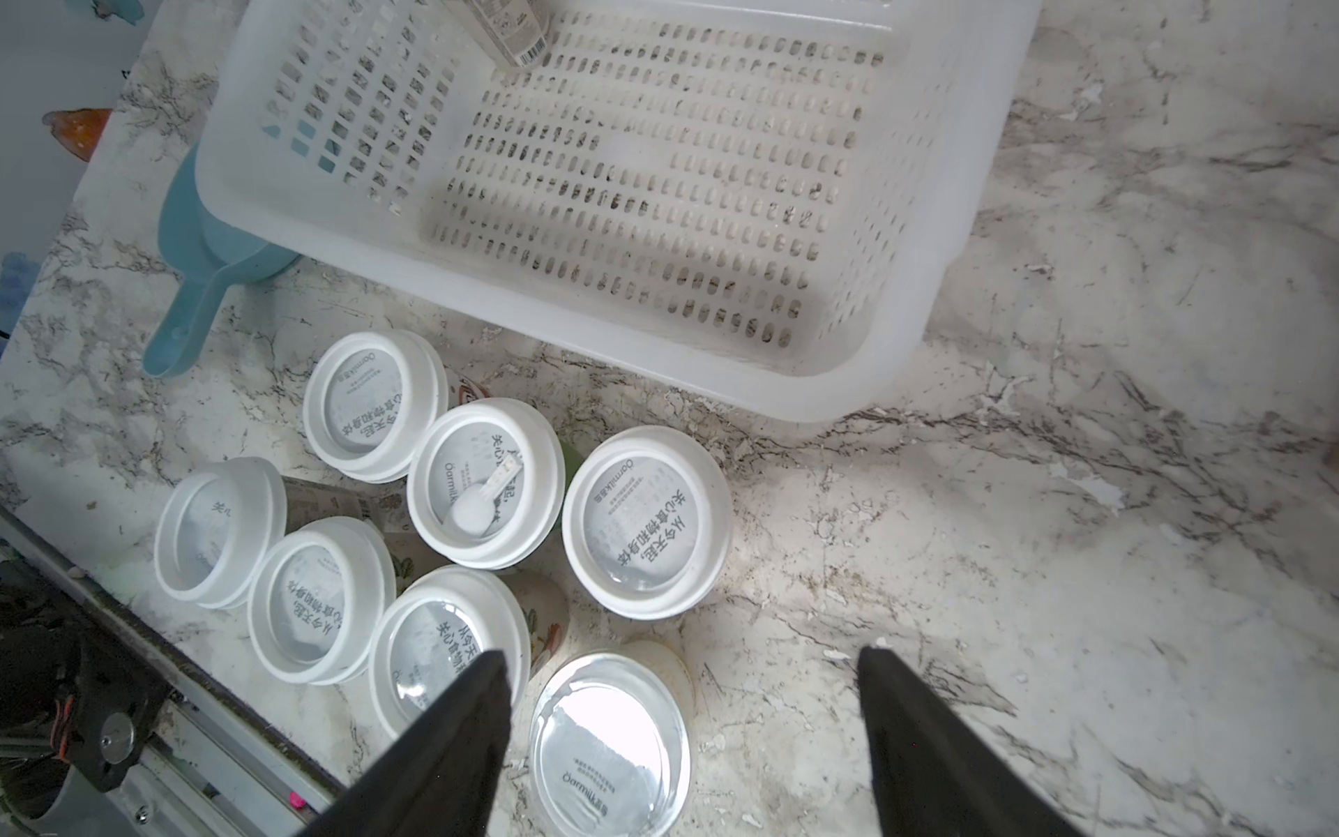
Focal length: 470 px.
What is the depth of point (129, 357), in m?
0.380
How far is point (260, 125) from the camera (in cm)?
23.7
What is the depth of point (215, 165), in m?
0.228
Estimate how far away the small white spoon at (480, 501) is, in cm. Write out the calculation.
True size ~ 3.9 cm
Edge pixels: (460, 529), (514, 456)
Apparent size = sqrt((514 - 460)**2 + (529 - 456)**2) = 91 px
Depth = focal length * true size / apparent size = 470 * 3.9 / 91 = 20.1 cm
